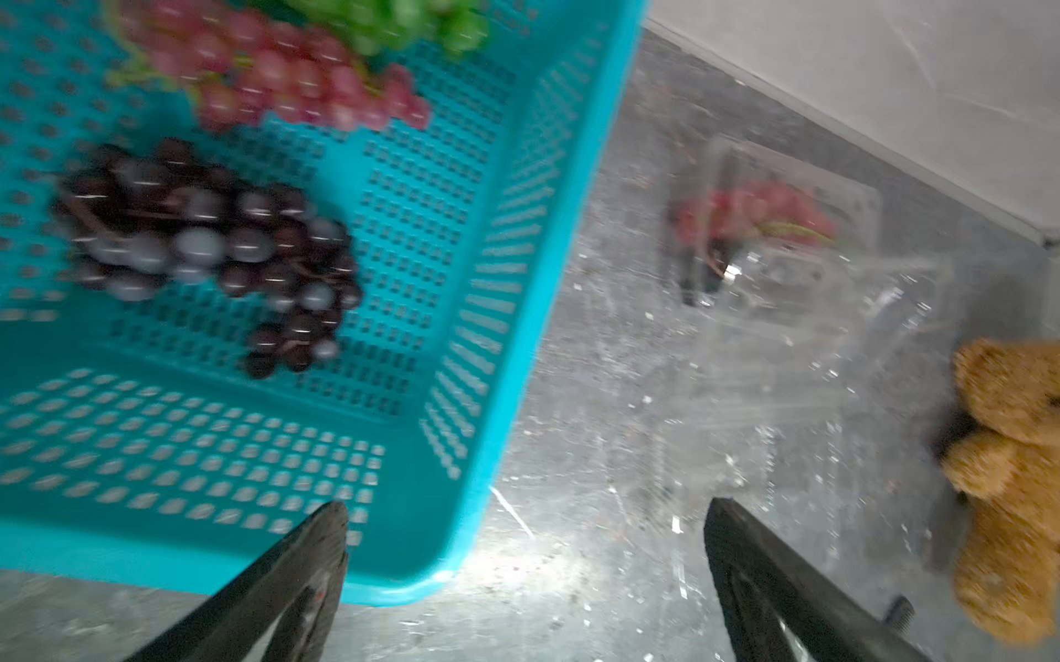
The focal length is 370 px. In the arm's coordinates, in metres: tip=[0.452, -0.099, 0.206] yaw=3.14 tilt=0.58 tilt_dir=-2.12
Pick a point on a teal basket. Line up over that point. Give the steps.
Teal basket: pixel (167, 463)
Going straight down, the gripper lands at: (468, 429)
Gap right in the image ≈ -0.136 m
Gap up in the image ≈ -0.011 m
Image right, in the arm's axes = (cos(yaw), sin(yaw)) = (cos(3.14), sin(3.14)) = (-1.000, 0.002)
Image up, in the arm's axes = (-sin(yaw), cos(yaw)) = (-0.002, -1.000)
Move = gap right * image right + gap up * image up = -0.136 * (-1.000, 0.002) + (-0.011) * (-0.002, -1.000) = (0.136, 0.011) m
Goal = tip + move = (0.452, -0.099) + (0.136, 0.011) = (0.588, -0.088) m
Distance to move = sqrt(0.136^2 + 0.011^2) = 0.136 m
Lined up to begin with (within 0.02 m)? 0.136 >= 0.02, so no
